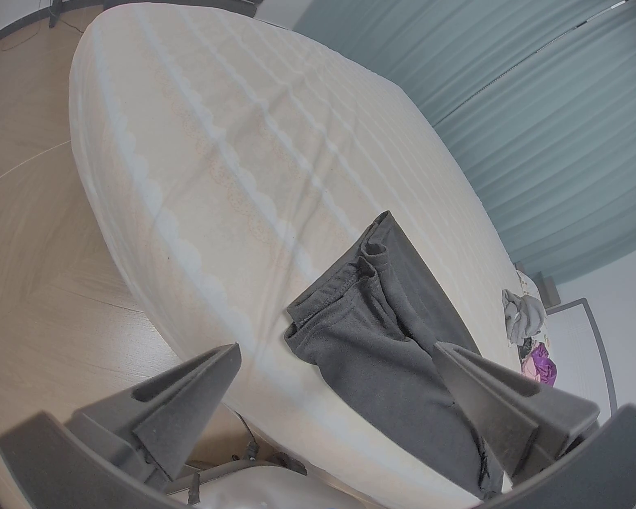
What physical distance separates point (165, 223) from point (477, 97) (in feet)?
5.89

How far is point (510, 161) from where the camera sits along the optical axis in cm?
105.2

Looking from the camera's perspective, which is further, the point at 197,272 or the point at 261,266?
the point at 261,266

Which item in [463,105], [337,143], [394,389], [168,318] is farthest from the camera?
[463,105]

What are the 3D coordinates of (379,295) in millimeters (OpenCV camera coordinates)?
(58, 39, 195)

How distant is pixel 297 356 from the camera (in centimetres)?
14.6

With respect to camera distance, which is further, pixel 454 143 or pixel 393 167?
pixel 454 143

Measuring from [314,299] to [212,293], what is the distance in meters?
0.07

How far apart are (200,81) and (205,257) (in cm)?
20.7

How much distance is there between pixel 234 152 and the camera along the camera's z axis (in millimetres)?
177

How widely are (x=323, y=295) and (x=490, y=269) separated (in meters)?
0.71

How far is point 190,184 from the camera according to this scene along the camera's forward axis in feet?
0.48

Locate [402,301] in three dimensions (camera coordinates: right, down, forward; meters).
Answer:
(0.086, 0.049, 0.205)

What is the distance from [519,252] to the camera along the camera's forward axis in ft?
4.19

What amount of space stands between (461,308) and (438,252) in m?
0.11

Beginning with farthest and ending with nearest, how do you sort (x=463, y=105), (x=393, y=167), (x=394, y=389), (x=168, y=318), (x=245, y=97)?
(x=463, y=105) → (x=393, y=167) → (x=245, y=97) → (x=394, y=389) → (x=168, y=318)

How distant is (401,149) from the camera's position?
45.0 centimetres

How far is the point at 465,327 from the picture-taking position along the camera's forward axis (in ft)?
0.95

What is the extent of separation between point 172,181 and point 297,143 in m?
0.15

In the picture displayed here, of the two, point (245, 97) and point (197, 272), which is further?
point (245, 97)

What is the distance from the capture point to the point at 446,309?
270 mm

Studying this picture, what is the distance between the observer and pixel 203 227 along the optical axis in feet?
0.47

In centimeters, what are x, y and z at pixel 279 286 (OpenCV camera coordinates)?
(-2.9, 2.4, 15.8)
